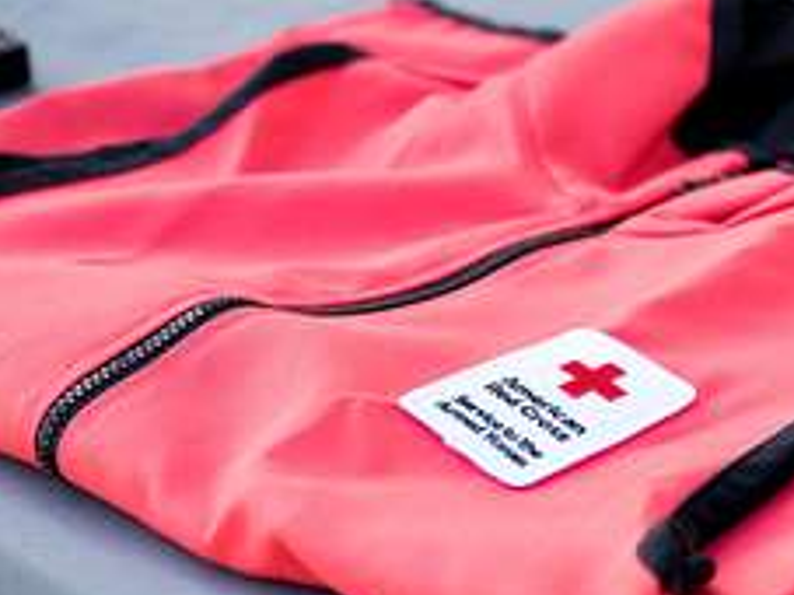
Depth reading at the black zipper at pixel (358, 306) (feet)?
about 4.8 feet
